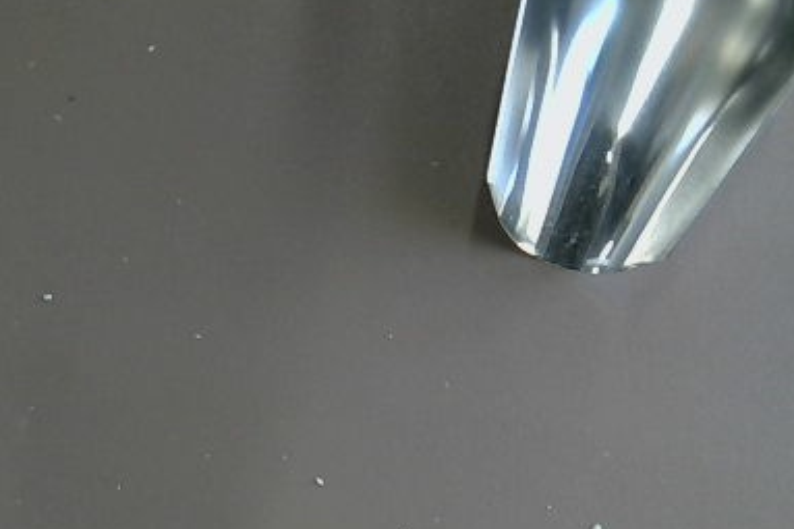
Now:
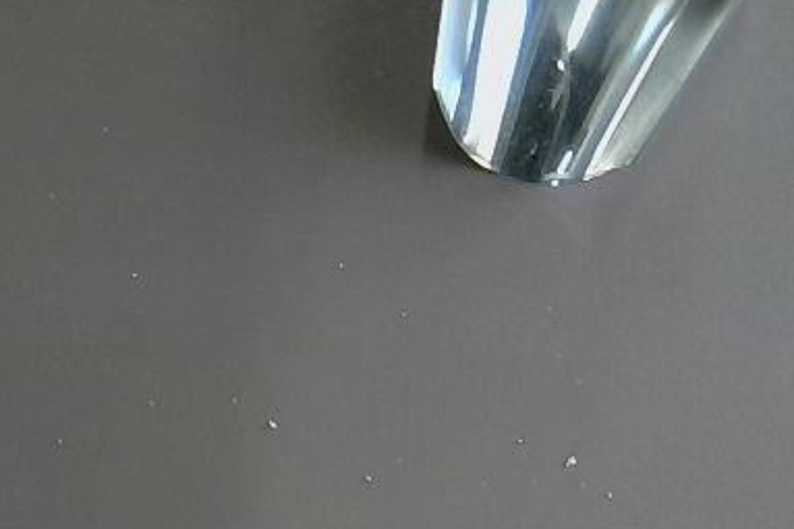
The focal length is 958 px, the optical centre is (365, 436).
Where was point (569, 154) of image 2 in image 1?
[610, 243]
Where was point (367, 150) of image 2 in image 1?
[421, 231]
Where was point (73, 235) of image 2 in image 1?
[143, 296]
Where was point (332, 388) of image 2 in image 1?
[377, 449]
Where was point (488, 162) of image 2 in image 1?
[533, 248]
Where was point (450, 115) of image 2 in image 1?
[502, 200]
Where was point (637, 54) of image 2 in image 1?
[677, 156]
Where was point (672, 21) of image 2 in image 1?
[710, 129]
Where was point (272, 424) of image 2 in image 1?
[319, 481]
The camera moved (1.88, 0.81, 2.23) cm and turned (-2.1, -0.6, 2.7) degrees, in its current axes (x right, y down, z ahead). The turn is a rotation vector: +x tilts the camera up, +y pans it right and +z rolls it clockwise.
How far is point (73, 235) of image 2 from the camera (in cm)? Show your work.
Match in image 1: (143, 296)
Lens distortion: small
Corrected for the turn = (143, 296) rotated by (2.1, 0.6, -2.7) degrees = (145, 271)
Shift in x = 145 - 73 = 72 px
Pixels from centre = 145 - 365 = -220 px
Depth = (focal length · move right - pixels from centre · move ahead) / shift = (958 · 1.88 - (-220) · 2.23) / 72 = (1801.04 - (-490.6)) / 72 = 2291.64 / 72 = 31.8 cm
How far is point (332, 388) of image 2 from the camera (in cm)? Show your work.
Match in image 1: (377, 449)
Lens distortion: small
Corrected for the turn = (377, 449) rotated by (2.1, 0.6, -2.7) degrees = (387, 413)
Shift in x = 387 - 332 = 55 px
Pixels from centre = 387 - 365 = 22 px
Depth = (focal length · move right - pixels from centre · move ahead) / shift = (958 · 1.88 - 22 · 2.23) / 55 = (1801.04 - 49.06) / 55 = 1751.98 / 55 = 31.9 cm
